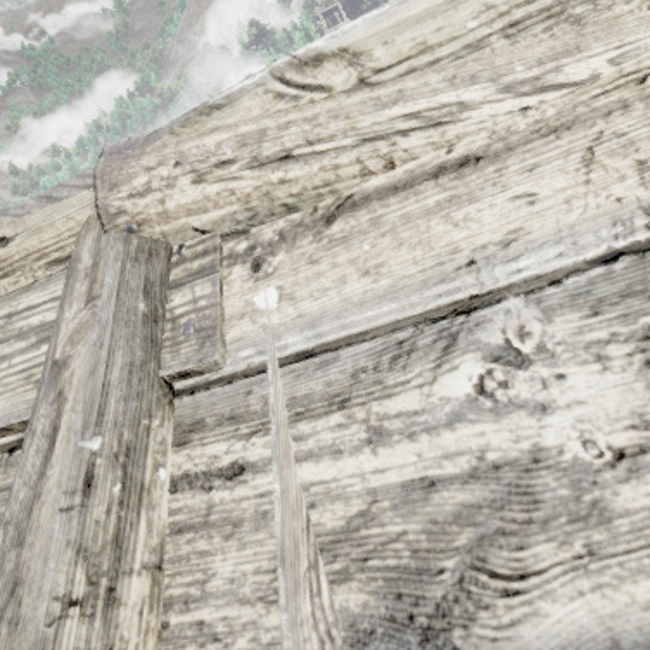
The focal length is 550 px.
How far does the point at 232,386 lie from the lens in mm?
1133

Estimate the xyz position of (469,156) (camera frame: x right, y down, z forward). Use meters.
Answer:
(0.30, -0.37, 1.21)

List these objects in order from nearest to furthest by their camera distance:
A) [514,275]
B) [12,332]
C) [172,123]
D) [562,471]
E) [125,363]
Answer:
[562,471]
[514,275]
[125,363]
[172,123]
[12,332]

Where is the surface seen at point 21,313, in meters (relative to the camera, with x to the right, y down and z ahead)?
(-0.94, -0.04, 1.58)

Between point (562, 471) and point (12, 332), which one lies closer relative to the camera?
point (562, 471)

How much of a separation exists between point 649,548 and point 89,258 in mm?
1294

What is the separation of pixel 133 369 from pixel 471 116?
3.01 feet

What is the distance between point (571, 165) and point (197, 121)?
87cm

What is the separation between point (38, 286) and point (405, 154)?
3.86 ft

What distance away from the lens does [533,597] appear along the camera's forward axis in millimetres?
759

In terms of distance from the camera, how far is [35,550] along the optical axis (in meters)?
0.95

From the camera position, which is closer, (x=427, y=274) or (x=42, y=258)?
(x=427, y=274)

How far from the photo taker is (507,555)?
0.79 metres

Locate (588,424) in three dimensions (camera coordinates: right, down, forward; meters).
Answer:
(0.35, 0.13, 0.84)

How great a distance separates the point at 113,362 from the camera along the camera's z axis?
1.18m

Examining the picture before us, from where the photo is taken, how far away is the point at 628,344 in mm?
877

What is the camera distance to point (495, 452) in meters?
0.87

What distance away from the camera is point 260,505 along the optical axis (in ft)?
3.17

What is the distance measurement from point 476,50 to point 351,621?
46.0 inches

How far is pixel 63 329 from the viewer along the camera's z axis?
4.24 feet

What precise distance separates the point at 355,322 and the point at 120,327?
552mm

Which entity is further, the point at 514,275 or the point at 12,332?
the point at 12,332

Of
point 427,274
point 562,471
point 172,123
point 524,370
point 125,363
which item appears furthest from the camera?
point 172,123
